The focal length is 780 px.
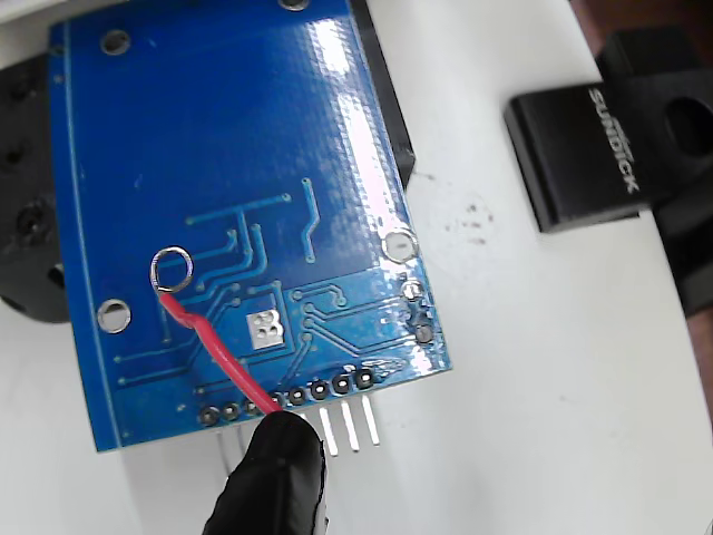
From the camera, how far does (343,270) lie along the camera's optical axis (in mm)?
181

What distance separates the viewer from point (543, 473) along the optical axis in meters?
0.249

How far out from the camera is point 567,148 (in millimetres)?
266

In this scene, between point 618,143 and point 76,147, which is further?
point 618,143

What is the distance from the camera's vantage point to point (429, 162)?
273mm

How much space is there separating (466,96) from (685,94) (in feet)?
0.301

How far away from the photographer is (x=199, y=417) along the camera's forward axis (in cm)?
16.8

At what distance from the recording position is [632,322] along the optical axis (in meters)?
0.266

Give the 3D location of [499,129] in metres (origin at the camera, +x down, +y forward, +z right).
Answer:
(-0.052, 0.280, 0.046)

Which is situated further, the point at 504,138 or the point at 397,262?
the point at 504,138

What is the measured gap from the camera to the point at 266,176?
186mm

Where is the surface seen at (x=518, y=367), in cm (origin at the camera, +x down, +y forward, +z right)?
(3.3, 25.7, 4.8)

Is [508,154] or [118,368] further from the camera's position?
[508,154]

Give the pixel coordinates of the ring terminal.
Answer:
(173, 268)

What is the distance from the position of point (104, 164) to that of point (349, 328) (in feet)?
0.245

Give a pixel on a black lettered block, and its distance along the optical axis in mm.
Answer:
[578, 157], 266 mm

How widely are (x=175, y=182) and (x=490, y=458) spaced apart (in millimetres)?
138

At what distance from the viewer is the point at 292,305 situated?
0.584ft

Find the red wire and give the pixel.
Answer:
(218, 352)

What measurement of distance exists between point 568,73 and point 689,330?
112 millimetres

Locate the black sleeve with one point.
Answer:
(273, 478)
